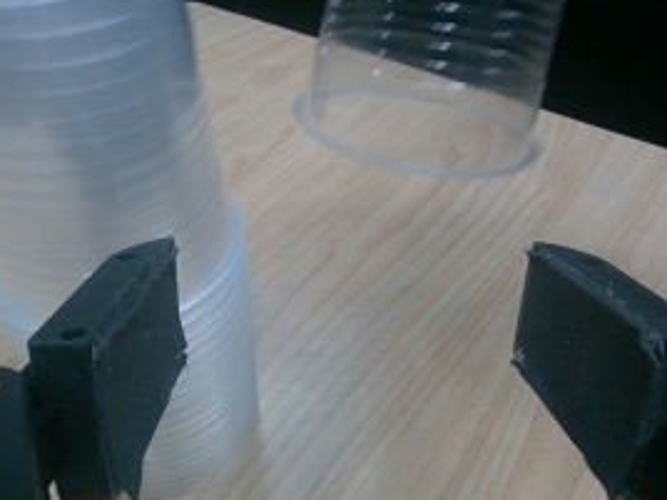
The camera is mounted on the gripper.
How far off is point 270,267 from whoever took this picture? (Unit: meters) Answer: 0.270 m
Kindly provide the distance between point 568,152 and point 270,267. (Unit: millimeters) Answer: 223 mm
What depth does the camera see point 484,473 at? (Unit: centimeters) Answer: 19.7 cm
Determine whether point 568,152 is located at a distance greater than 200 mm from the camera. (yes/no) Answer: yes
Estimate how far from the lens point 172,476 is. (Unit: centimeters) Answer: 17.2 cm
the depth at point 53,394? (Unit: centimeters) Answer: 6.7 cm
